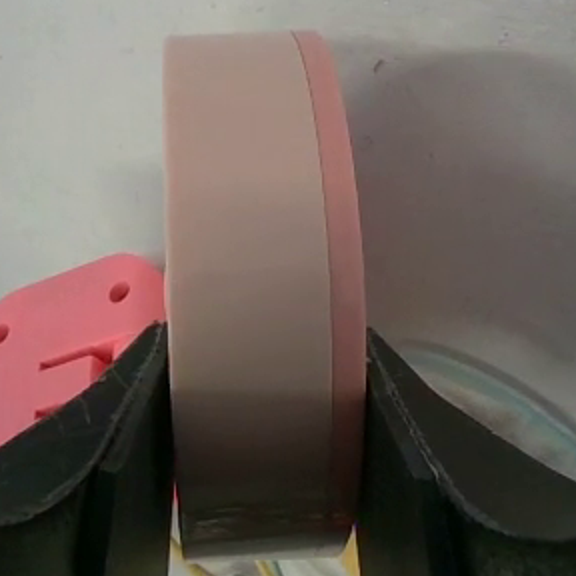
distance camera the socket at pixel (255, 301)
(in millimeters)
112 mm
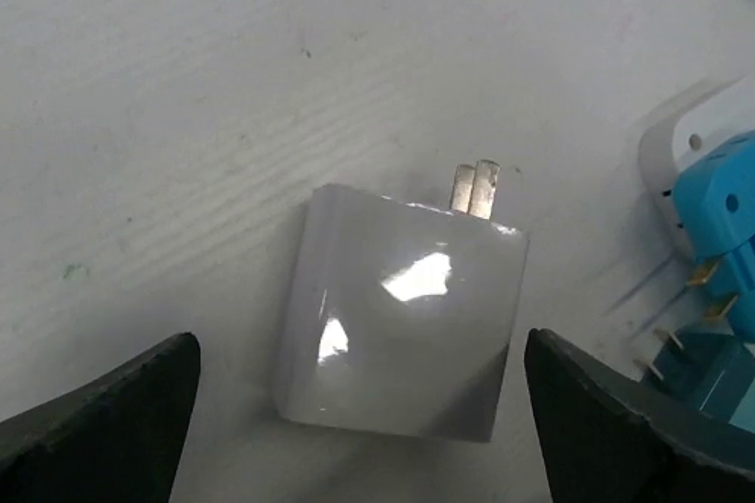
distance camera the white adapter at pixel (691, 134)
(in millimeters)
199 mm
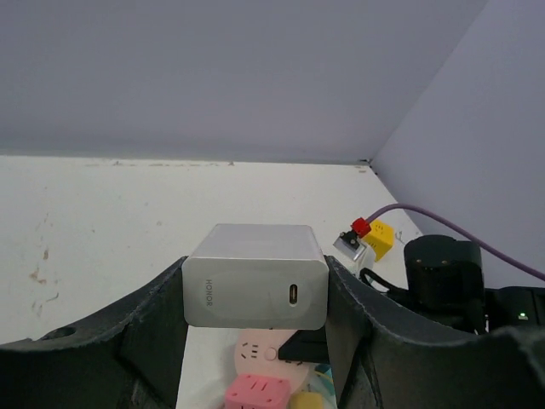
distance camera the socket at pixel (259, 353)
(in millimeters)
408 mm
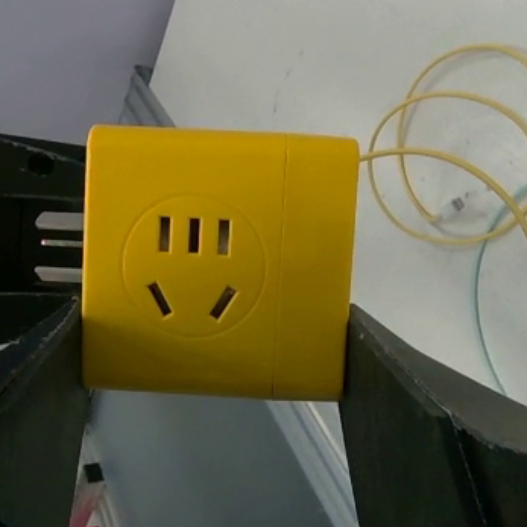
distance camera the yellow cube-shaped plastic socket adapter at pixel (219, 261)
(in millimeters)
122 mm
